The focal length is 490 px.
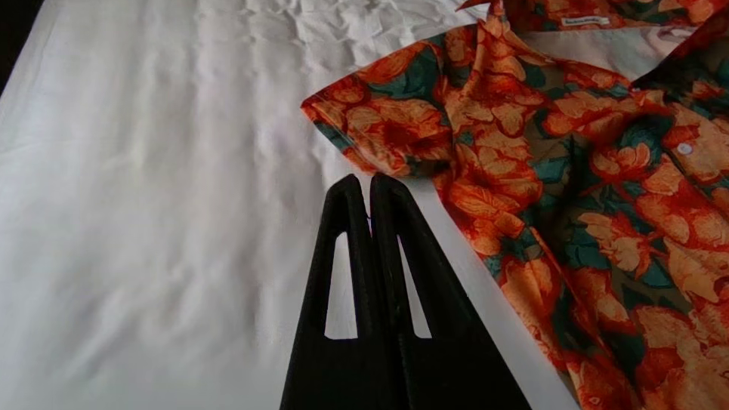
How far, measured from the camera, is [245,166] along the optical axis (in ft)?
1.51

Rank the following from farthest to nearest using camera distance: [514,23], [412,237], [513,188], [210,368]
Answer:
[514,23]
[513,188]
[210,368]
[412,237]

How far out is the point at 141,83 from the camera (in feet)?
1.70

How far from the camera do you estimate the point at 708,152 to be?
50.8 centimetres

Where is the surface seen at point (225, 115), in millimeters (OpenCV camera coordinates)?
(-147, -94, 508)

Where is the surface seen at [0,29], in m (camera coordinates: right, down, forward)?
(-1.104, -0.533, 1.393)

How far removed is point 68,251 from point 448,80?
0.43 metres

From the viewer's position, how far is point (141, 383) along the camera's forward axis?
31.0cm

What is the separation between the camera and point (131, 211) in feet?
1.31

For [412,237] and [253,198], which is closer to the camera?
[412,237]

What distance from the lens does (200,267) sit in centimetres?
37.5

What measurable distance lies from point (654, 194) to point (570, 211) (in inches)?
3.41

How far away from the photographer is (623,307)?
40.5 centimetres

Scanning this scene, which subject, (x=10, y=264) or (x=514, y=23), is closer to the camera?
(x=10, y=264)

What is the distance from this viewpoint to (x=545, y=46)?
628 mm

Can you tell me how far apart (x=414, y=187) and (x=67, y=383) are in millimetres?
322

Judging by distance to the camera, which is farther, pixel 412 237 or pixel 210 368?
pixel 210 368

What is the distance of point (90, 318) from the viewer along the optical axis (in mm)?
331

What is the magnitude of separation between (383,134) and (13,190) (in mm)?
344

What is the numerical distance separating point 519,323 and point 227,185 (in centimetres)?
27.3

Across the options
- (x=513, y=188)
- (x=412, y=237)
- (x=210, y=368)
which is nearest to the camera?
(x=412, y=237)

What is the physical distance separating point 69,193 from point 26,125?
10.9cm

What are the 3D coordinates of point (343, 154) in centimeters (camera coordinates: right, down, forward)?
(-2.2, -5.1, 49.2)
